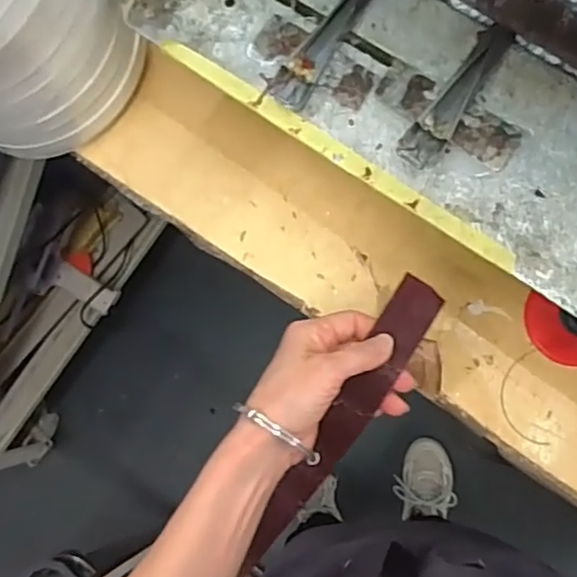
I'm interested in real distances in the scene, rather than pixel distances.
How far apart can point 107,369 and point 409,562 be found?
95.9 centimetres

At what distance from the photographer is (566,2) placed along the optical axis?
1.038ft

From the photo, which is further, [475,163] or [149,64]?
[149,64]

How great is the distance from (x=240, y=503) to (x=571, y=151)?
0.281 m

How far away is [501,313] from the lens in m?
0.441

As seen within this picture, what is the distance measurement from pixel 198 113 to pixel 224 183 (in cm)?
5.9

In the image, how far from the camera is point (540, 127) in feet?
1.183

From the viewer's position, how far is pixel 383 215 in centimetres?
46.2

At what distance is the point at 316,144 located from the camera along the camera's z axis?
1.259 ft

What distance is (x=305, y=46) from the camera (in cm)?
38.8

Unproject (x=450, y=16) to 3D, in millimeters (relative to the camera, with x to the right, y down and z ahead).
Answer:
(102, -168, 381)

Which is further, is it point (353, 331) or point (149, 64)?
point (149, 64)

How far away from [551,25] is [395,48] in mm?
94

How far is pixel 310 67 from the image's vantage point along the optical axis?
15.11 inches

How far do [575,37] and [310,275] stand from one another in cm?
23.3

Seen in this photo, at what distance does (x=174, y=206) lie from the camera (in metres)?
0.489

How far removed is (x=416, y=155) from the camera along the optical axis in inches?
14.28

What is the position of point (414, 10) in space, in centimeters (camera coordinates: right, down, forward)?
(8.0, -17.3, 38.6)

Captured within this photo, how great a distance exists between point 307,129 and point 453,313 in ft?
0.561

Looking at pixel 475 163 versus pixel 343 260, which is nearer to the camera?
pixel 475 163

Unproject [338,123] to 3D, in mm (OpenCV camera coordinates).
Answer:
(33, -101, 383)
